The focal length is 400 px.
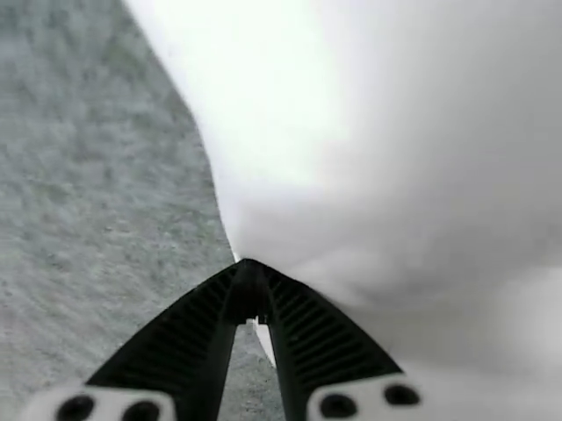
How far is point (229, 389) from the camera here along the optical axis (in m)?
0.165

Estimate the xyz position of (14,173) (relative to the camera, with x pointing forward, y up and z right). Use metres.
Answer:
(0.104, 0.008, -0.066)

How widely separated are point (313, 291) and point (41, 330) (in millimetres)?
115

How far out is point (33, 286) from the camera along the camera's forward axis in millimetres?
138

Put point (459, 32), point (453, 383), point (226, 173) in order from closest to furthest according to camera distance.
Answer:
point (459, 32)
point (226, 173)
point (453, 383)

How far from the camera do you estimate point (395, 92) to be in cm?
7.8

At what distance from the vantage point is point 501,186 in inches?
3.33

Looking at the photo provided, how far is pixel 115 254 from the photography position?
120 mm

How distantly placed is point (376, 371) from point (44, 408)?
6.5 cm

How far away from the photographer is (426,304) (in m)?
0.109

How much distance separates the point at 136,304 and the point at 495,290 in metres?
0.108

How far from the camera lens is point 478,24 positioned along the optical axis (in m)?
0.069

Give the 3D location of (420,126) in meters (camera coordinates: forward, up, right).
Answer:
(0.081, 0.016, 0.030)

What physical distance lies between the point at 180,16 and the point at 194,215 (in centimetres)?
4.8

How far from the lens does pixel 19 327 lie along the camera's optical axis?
0.159 metres

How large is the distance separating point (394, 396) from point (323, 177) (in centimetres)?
4.7

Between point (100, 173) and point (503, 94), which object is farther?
point (100, 173)

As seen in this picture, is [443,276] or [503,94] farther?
[443,276]

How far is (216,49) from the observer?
77mm

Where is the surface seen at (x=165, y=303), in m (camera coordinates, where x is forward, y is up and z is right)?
(0.132, -0.032, -0.035)

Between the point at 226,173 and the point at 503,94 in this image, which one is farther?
the point at 226,173

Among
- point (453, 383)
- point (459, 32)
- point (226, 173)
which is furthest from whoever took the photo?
point (453, 383)

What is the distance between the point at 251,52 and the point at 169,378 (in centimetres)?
6.8
